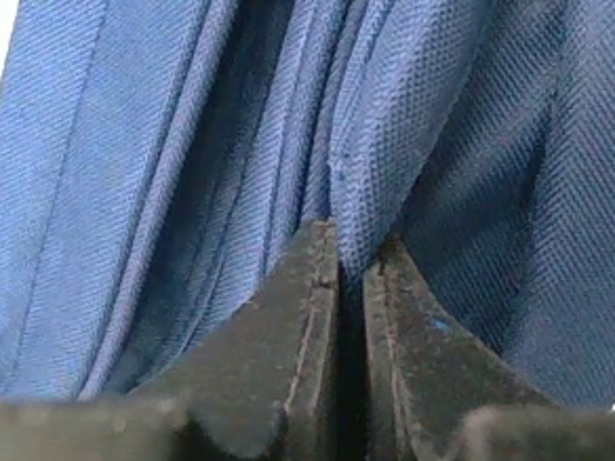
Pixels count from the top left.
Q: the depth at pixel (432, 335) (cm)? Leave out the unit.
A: 9.6
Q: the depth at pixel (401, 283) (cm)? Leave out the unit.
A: 11.3
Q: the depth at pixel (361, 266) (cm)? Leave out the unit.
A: 12.1
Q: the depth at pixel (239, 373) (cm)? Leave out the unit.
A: 8.8
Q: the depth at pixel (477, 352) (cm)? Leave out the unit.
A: 9.2
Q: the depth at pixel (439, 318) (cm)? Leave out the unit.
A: 10.1
